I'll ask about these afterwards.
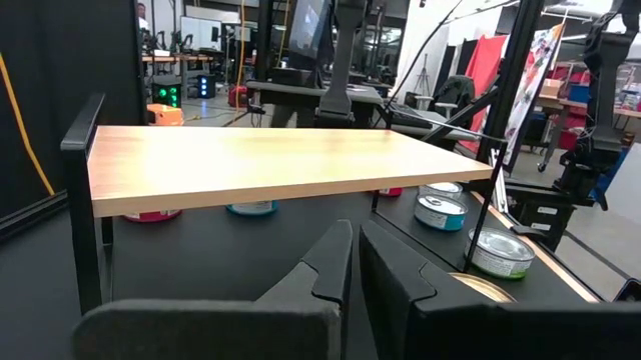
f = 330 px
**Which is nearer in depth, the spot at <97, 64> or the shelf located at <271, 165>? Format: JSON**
{"value": "shelf located at <271, 165>"}

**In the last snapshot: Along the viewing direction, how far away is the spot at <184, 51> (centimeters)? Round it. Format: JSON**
{"value_cm": 435}

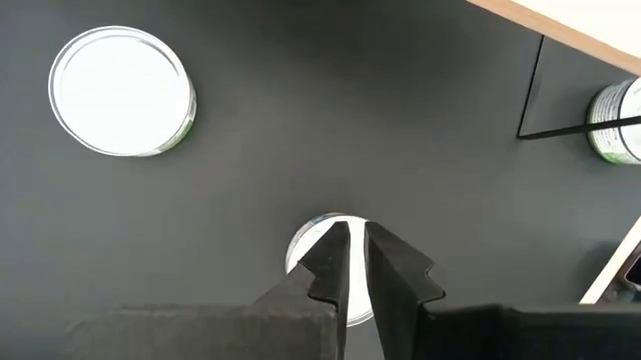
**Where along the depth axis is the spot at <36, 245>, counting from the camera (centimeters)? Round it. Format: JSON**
{"value_cm": 24}

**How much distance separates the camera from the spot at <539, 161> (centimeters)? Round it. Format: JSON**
{"value_cm": 32}

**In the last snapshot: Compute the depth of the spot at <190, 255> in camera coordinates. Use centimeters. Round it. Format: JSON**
{"value_cm": 26}

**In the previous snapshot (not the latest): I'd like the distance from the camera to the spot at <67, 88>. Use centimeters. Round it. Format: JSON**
{"value_cm": 144}

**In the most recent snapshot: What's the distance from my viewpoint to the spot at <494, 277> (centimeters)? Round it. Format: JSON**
{"value_cm": 31}

